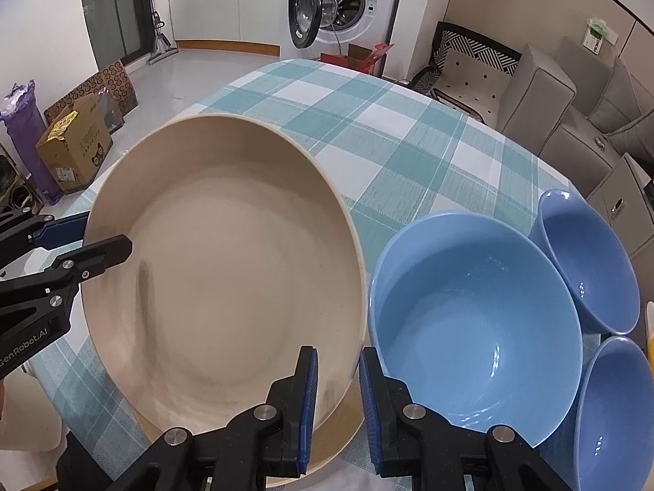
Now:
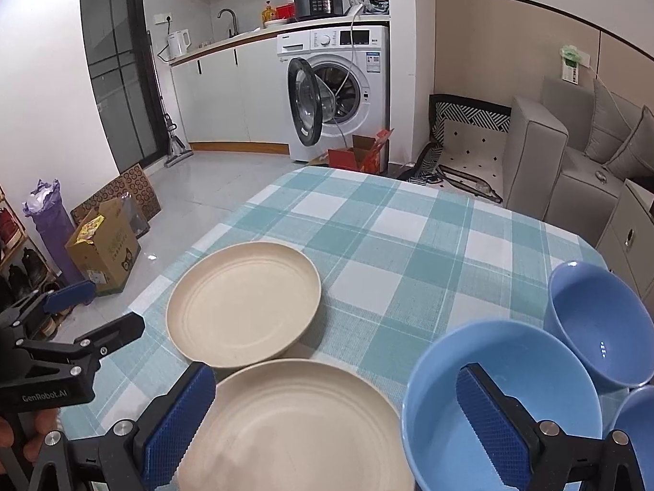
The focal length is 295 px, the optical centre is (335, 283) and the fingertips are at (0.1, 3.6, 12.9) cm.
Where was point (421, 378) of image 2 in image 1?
[392, 262]
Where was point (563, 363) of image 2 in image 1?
[547, 281]
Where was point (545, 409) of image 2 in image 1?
[521, 330]
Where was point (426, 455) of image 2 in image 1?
[391, 350]
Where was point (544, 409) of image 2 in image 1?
[520, 329]
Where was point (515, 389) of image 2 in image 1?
[491, 301]
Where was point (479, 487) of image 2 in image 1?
[454, 397]
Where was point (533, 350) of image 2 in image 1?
[518, 259]
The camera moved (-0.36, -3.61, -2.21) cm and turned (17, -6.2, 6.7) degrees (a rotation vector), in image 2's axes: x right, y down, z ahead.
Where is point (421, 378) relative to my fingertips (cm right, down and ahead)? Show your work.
Match in image 1: (392, 262)
Lens distortion: too large to triangulate
Depth by eye ≈ 19.9 cm
Right of the camera ≈ 6.1 cm
Down from the camera ≈ 6.9 cm
Offset = (right, down, depth) - fingertips = (6.1, 6.9, 19.9) - (0.1, 3.6, 12.9) = (6.0, 3.3, 7.0) cm
Is that point where the fingertips would close? no
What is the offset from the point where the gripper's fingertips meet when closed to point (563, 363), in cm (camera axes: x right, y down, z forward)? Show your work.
Match in image 1: (547, 281)
Lens distortion: too large to triangulate
Depth by eye ≈ 18.8 cm
Right of the camera ≈ 19.3 cm
Down from the camera ≈ 6.8 cm
Offset = (right, down, depth) - fingertips = (19.3, 6.8, 18.8) - (0.1, 3.6, 12.9) = (19.2, 3.2, 5.9) cm
Is that point where the fingertips would close? no
